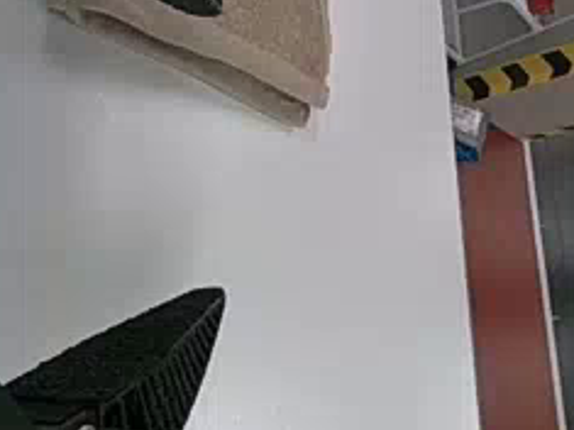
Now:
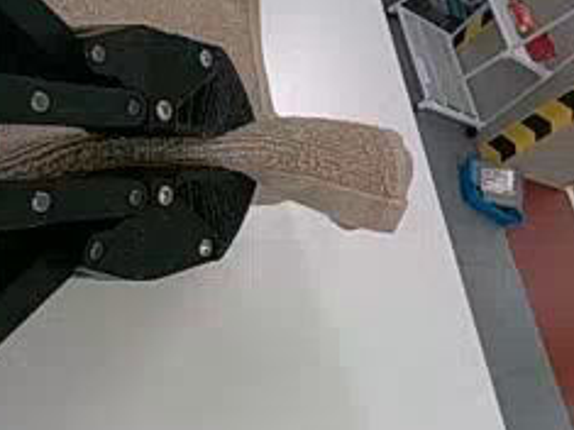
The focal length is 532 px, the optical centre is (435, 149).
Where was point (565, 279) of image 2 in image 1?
[501, 224]
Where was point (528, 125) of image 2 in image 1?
[507, 73]
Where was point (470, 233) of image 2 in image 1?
hidden
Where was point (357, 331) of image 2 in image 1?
[381, 244]
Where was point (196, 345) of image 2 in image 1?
[267, 231]
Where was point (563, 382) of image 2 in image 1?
[477, 313]
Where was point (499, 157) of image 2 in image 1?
[471, 96]
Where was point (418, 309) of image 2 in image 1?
[427, 234]
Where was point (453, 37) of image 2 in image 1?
out of view
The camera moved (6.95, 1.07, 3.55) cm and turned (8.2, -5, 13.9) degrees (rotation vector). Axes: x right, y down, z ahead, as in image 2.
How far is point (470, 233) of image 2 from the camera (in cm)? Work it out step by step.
In image 1: hidden, so can't triangulate
Estimated depth ≈ 210.1 cm
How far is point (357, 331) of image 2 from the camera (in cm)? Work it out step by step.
In image 1: (381, 244)
Lens distortion: small
Without the rotation = (381, 244) rotated by (-8.2, 5, -13.9) degrees = (461, 329)
Shift in x = 461 − 357 = 104 px
Pixels from centre = 461 − 435 = 26 px
Depth = (focal length × move right − pixels from centre × move ahead) ÷ shift = (532 × 6.95 − 26 × 3.55) ÷ 104 = (3697.4 − 92.3) ÷ 104 = 3605.1 ÷ 104 = 34.7 cm
